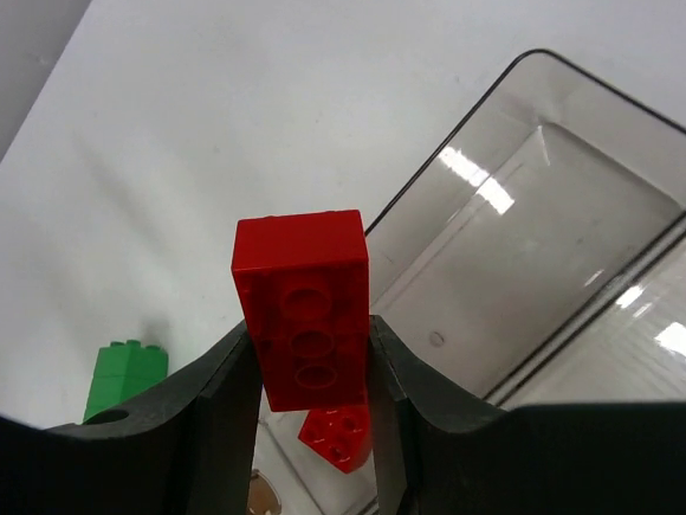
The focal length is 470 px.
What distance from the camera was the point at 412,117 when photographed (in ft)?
0.837

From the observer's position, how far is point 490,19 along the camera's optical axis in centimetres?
24.3

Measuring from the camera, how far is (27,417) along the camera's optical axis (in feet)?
1.244

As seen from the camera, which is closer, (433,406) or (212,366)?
(433,406)

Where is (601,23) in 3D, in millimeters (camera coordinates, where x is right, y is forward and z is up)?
(118, 217, 107)

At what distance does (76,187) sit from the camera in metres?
0.398

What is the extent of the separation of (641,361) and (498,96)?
13.7cm

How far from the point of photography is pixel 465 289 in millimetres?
226

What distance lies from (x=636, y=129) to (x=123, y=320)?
33.6 centimetres

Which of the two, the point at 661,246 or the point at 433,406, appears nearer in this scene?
the point at 433,406

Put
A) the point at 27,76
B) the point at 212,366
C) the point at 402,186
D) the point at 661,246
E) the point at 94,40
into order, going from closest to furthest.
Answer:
1. the point at 212,366
2. the point at 661,246
3. the point at 402,186
4. the point at 94,40
5. the point at 27,76

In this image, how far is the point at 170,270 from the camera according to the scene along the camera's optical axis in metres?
0.325

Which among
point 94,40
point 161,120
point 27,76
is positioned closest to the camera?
point 161,120

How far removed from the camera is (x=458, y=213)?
234mm

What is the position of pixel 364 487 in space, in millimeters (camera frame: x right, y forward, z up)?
(11, 233, -116)

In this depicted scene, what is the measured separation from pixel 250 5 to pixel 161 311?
22.5cm

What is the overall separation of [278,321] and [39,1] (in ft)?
1.826

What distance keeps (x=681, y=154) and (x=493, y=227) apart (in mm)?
79

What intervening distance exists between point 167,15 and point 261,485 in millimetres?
357

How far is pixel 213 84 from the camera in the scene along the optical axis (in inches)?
13.20

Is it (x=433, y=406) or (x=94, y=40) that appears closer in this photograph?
(x=433, y=406)

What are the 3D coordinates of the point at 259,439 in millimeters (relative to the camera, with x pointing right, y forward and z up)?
(-48, 268, -106)

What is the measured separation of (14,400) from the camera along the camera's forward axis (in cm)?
39.2
